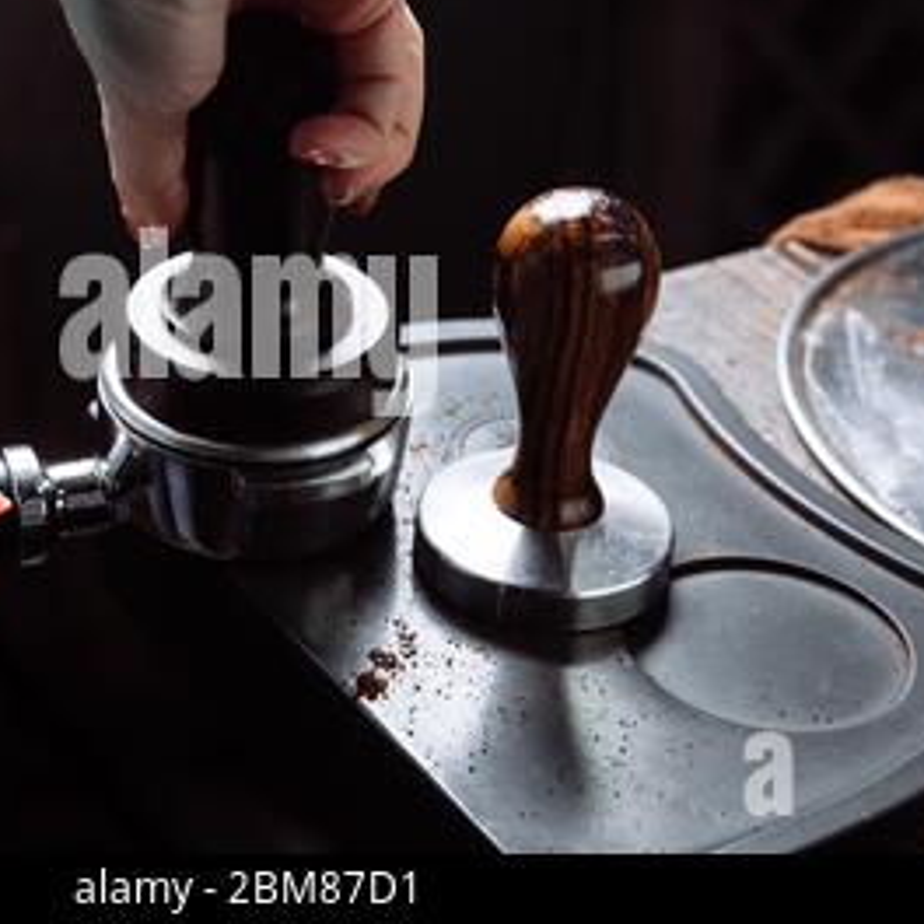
The distance from the camera to the wooden tamper handle at (568,341) comes out to 580 mm.
The object referred to as the wooden tamper handle at (568,341) is roughly 74 mm long.
The estimated depth of the metal rim at (250,453) from the camera is 589 mm.
Taking its longest dimension, the metal rim at (250,453) measures about 66 mm.
